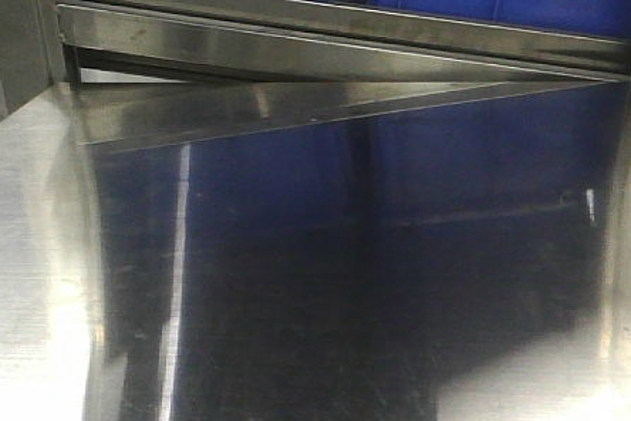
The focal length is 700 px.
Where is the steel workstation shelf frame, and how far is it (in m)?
(27, 9), 0.674 m
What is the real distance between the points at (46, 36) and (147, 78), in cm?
11.4
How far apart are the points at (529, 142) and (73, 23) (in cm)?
49.5
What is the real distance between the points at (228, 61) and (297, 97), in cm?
7.7
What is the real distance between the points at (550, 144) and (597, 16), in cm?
14.3
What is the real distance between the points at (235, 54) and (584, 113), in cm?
38.5
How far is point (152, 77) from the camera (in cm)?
76.1
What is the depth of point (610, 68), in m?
0.716
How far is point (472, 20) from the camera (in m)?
0.731
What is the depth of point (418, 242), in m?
0.388
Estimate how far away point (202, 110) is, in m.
0.709
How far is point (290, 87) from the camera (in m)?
0.697
